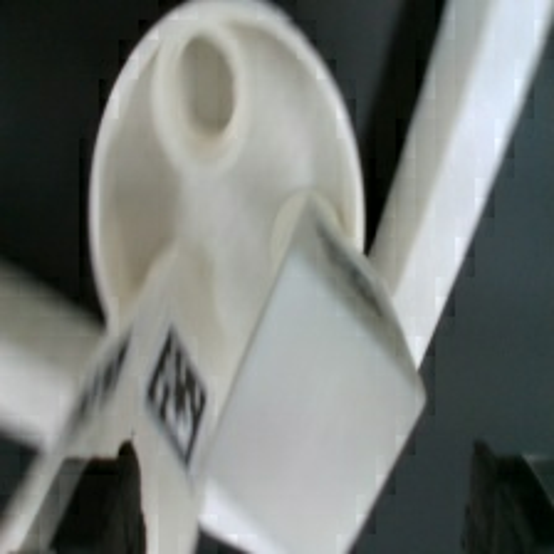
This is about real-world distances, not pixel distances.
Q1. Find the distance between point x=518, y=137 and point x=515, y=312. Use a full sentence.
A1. The real-world distance between point x=518, y=137 and point x=515, y=312 is approximately 2.1 inches.

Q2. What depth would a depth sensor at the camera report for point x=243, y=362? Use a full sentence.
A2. The camera depth at point x=243, y=362 is 3.3 inches.

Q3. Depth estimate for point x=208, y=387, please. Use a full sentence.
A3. Point x=208, y=387 is at a depth of 5.5 inches.

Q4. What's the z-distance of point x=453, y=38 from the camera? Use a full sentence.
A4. By my estimate, point x=453, y=38 is 6.1 inches from the camera.

